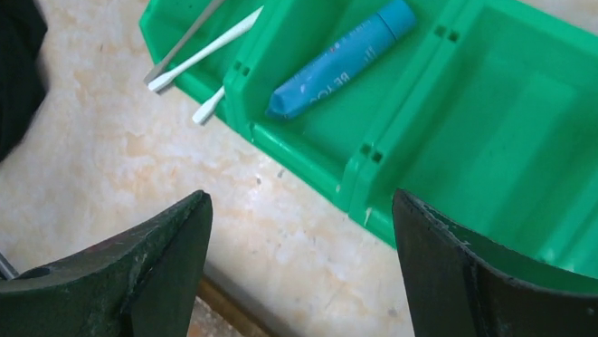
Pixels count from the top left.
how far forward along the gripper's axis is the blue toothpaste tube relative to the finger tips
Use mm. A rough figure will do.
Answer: 184
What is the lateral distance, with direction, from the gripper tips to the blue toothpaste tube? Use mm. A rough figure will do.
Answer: 44 right
